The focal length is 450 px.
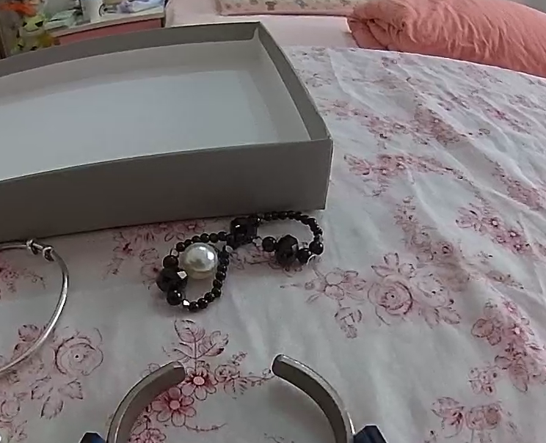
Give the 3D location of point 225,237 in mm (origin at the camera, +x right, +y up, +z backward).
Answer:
(-18, -6, -172)

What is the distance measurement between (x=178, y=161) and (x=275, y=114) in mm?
109

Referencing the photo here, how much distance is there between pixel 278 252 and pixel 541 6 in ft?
9.34

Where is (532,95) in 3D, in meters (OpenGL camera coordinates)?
(0.236, 0.128, -0.358)

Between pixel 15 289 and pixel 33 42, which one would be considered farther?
pixel 33 42

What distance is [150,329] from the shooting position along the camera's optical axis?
0.474 ft

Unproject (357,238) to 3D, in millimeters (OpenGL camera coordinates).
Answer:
(35, -6, -184)

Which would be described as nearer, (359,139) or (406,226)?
(406,226)

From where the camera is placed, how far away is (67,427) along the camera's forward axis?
114 mm

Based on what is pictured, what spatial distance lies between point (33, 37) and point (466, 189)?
2053 mm

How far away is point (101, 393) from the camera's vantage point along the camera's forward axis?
0.12 metres

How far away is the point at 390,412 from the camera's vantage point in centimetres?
12.3

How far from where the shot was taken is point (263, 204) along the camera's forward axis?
18.7cm

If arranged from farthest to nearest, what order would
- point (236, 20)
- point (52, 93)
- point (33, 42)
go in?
point (33, 42) → point (236, 20) → point (52, 93)

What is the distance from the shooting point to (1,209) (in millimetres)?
162

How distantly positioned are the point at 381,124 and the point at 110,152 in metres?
0.16

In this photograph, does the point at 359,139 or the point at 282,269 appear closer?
the point at 282,269

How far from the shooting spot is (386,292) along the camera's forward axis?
161 mm

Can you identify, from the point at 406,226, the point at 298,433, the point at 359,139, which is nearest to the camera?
the point at 298,433

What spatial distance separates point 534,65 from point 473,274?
43.87 inches

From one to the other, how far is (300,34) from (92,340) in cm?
142.3

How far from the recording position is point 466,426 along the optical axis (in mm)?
119

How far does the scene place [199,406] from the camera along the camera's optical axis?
0.12m
